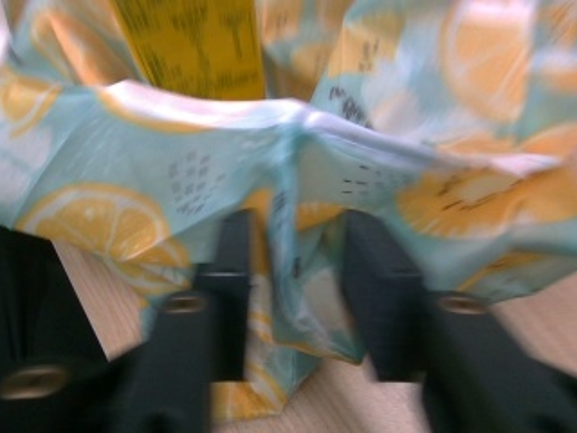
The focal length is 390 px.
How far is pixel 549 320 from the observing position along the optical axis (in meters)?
0.134

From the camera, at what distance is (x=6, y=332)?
0.204 metres

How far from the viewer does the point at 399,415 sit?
12.2cm

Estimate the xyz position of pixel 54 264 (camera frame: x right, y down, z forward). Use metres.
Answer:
(-0.146, 0.030, 0.235)

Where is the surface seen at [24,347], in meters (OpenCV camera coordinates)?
(-0.142, 0.070, 0.200)

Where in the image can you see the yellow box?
(193, 46)

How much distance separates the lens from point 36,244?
0.244m

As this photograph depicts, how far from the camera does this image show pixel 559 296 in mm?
137

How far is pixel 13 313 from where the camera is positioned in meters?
0.210

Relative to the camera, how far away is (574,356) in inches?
5.08

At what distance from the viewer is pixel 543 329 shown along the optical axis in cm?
13.3
